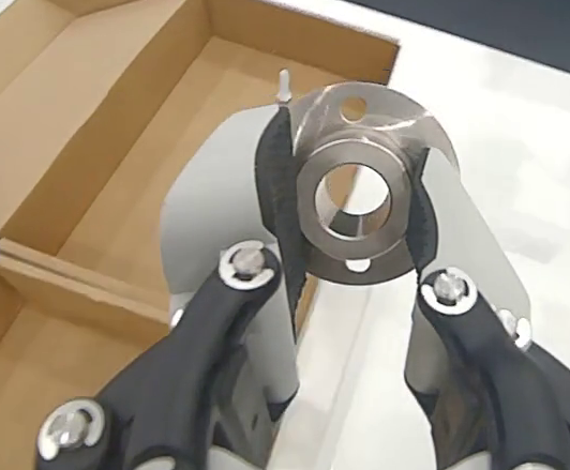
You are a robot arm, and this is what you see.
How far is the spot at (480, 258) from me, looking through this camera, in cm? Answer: about 9.6 cm
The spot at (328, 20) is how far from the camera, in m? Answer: about 0.481 m
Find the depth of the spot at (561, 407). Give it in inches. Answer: about 3.1 in
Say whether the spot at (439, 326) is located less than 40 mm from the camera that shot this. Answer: nope
